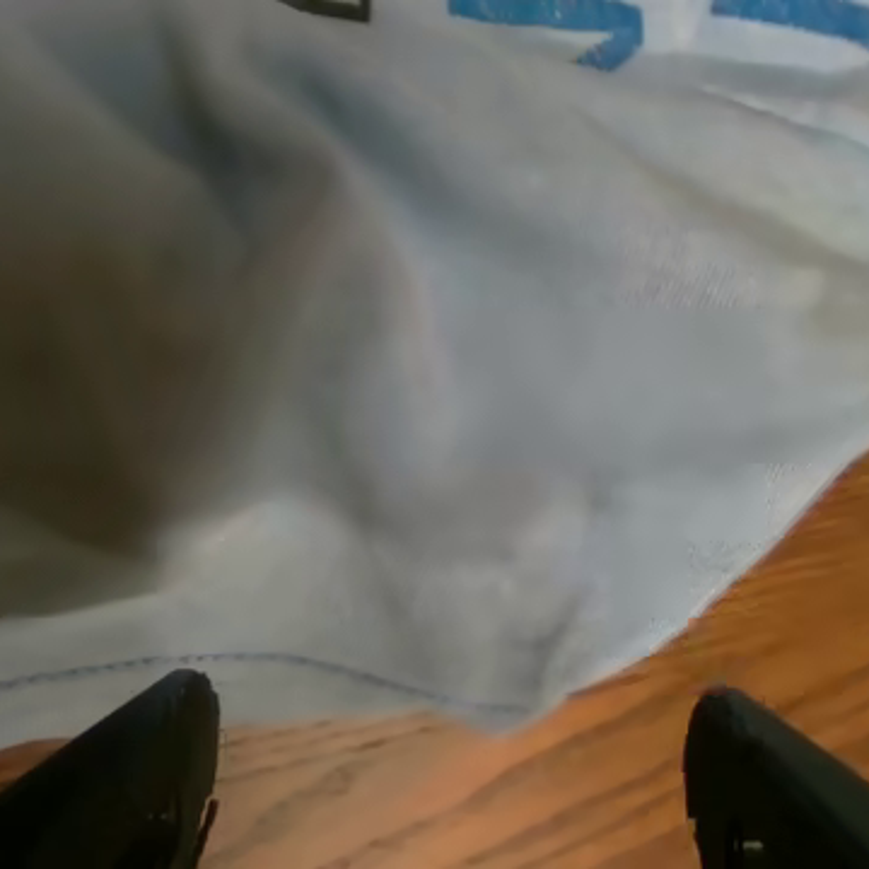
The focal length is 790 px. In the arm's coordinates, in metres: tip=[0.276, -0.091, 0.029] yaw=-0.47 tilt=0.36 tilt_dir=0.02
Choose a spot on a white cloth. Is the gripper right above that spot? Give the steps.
White cloth: at (298, 351)
Going straight down, the gripper lands at: (375, 567)
Gap right in the image ≈ -0.011 m
Gap up in the image ≈ 0.038 m
Image right, in the arm's axes = (cos(yaw), sin(yaw)) = (cos(-0.47), sin(-0.47)) = (0.892, -0.453)
Image up, in the arm's axes = (-sin(yaw), cos(yaw)) = (0.453, 0.892)
Move = gap right * image right + gap up * image up = -0.011 * (0.892, -0.453) + 0.038 * (0.453, 0.892) = (0.007, 0.039) m
Target = tip + move = (0.276, -0.091) + (0.007, 0.039) = (0.283, -0.052) m
Length of the move = sqrt(0.007^2 + 0.039^2) = 0.040 m
Lined up (within 0.02 m)? 0.040 >= 0.02, so no
